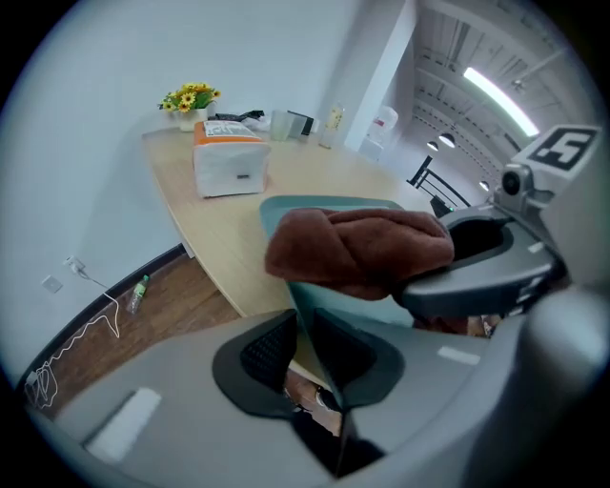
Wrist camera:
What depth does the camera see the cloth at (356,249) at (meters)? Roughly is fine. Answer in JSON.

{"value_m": 0.08}

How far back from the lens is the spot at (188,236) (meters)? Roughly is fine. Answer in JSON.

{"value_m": 0.13}

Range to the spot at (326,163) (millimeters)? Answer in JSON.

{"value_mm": 410}

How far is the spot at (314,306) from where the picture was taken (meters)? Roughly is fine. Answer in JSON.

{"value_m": 0.12}

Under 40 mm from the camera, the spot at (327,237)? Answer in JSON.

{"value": false}

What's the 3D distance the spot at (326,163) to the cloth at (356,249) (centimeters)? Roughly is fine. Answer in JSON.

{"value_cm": 41}

